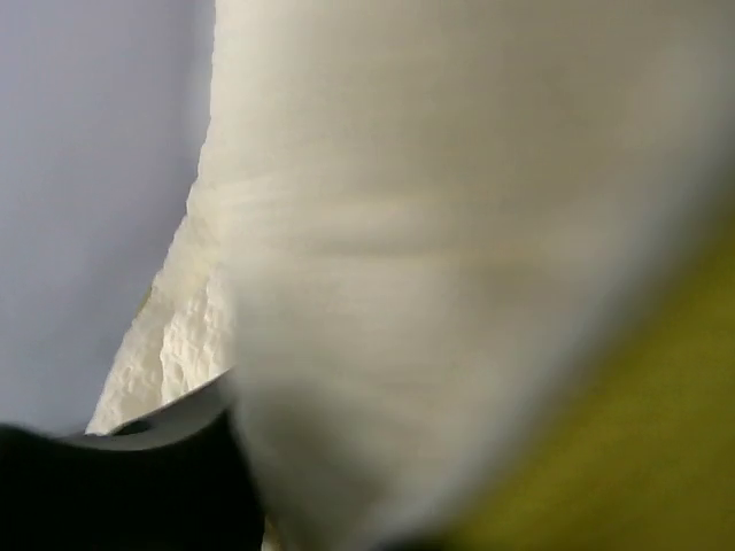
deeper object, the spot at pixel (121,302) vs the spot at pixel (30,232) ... The spot at pixel (121,302).
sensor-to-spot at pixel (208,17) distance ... 50.2 centimeters.
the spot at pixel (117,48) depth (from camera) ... 48.2 centimeters.
